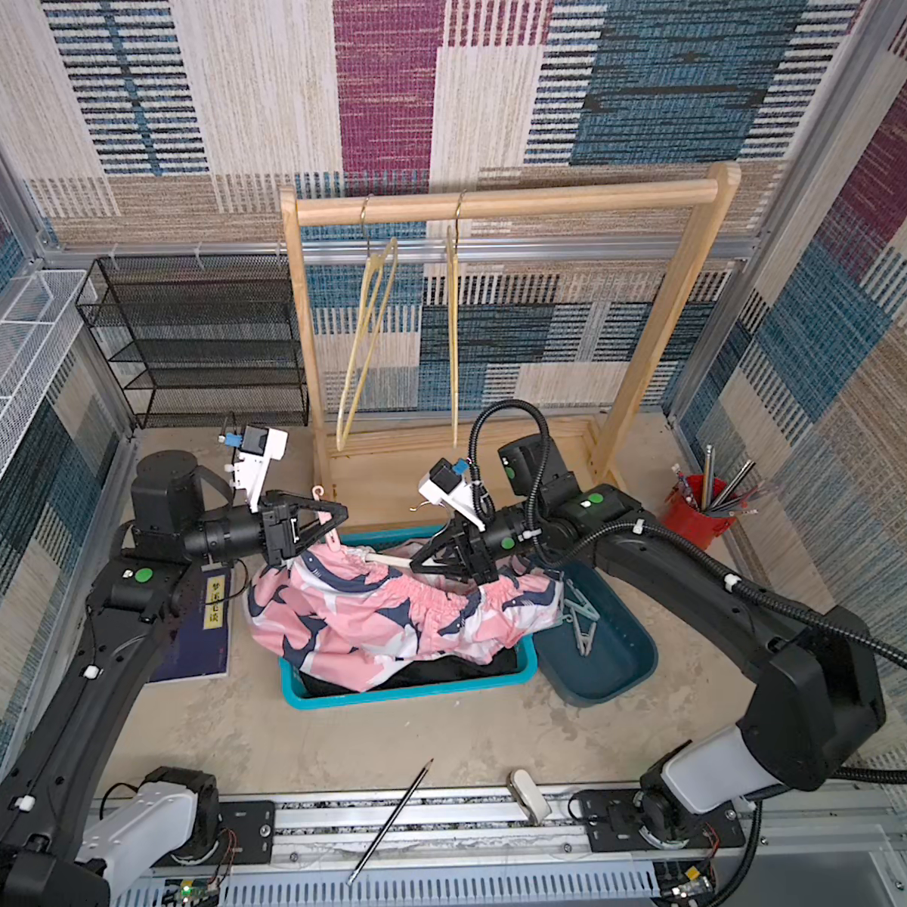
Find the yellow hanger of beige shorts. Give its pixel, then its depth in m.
(365, 342), 1.135 m
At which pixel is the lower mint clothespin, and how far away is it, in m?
(580, 602), 0.941 m
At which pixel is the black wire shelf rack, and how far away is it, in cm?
(192, 341), 111.6 cm
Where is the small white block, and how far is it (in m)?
(530, 799), 0.752 m
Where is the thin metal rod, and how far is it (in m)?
(418, 781), 0.790 m
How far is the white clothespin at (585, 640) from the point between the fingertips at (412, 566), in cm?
35.4
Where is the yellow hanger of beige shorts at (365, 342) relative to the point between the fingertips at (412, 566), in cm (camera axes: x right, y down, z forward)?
-7.1, -37.8, 40.0
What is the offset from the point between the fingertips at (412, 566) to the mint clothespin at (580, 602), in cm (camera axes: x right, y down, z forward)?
28.7, 9.4, 20.5
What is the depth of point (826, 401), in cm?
85.2
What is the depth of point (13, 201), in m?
0.863
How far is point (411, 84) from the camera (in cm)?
77.6
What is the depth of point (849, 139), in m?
0.805
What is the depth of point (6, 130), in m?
0.816
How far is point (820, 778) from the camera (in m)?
0.436
